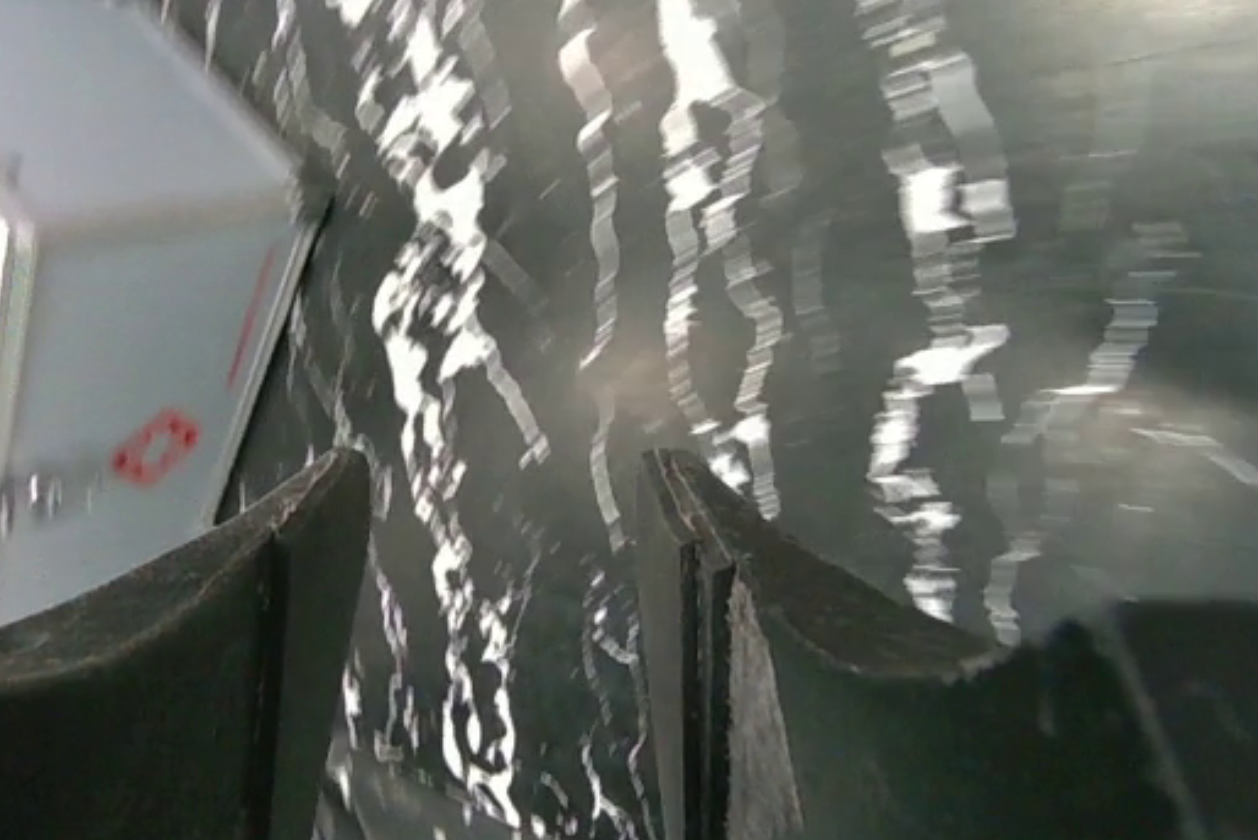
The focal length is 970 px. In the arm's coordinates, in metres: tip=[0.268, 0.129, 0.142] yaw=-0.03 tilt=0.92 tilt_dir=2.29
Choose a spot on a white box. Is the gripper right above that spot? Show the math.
White box: pixel (145, 216)
Going straight down, the gripper lands at: (846, 326)
Gap right in the image ≈ -0.203 m
Gap up in the image ≈ 0.017 m
Image right, in the arm's axes = (cos(yaw), sin(yaw)) = (cos(-0.03), sin(-0.03)) = (1.000, -0.030)
Image up, in the arm's axes = (-sin(yaw), cos(yaw)) = (0.030, 1.000)
Move = gap right · image right + gap up · image up = -0.203 · (1.000, -0.030) + 0.017 · (0.030, 1.000) = (-0.202, 0.023) m
Goal = tip + move = (0.268, 0.129) + (-0.202, 0.023) = (0.066, 0.152) m
Length of the move = √((-0.202)² + 0.023²) = 0.203 m
Lined up (within 0.02 m)? 0.203 ≥ 0.02, so no
